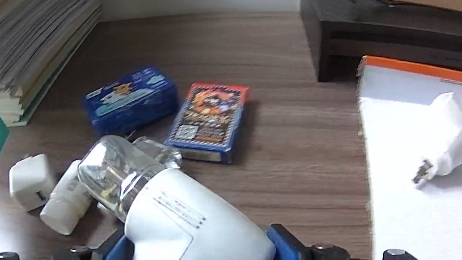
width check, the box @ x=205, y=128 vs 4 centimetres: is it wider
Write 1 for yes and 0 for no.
1
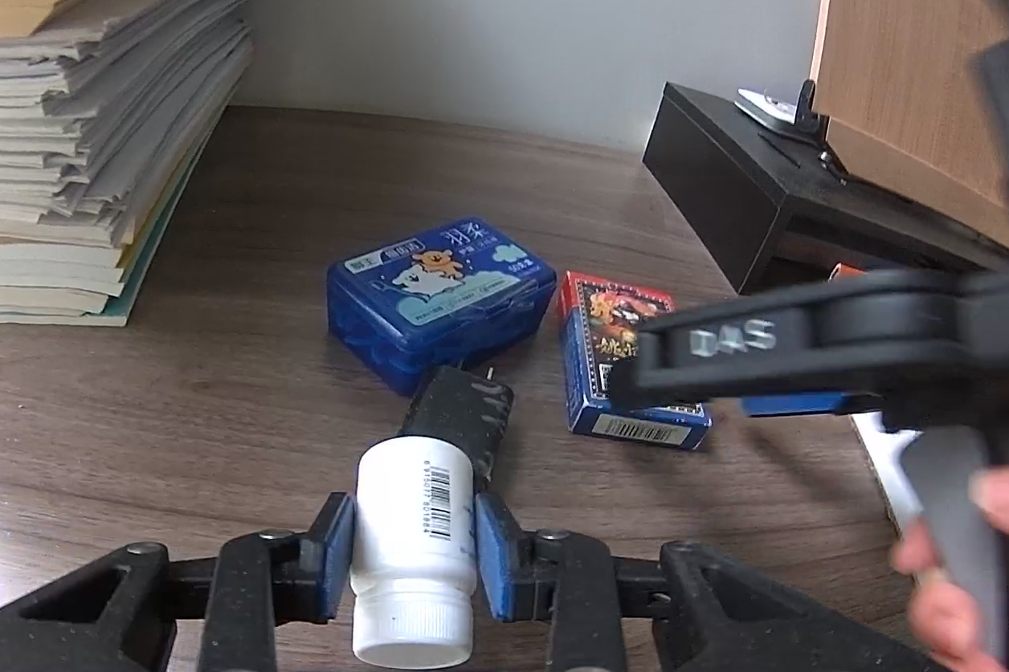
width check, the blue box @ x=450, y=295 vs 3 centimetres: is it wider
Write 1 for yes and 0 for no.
1
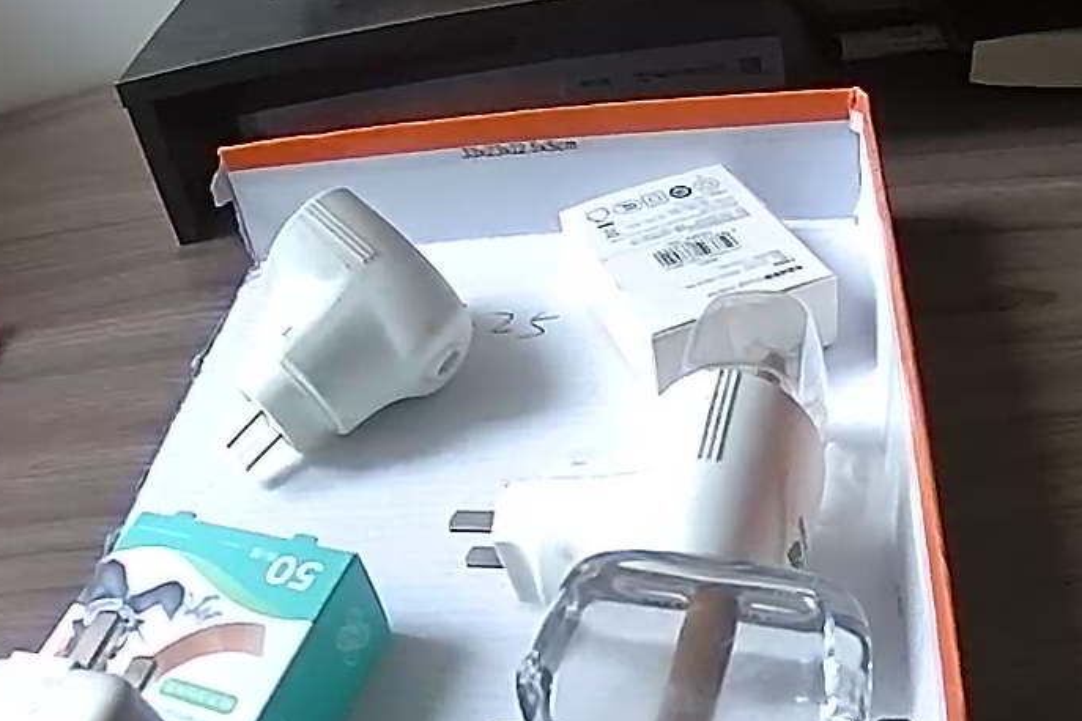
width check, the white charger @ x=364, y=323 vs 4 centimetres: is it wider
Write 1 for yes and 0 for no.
1
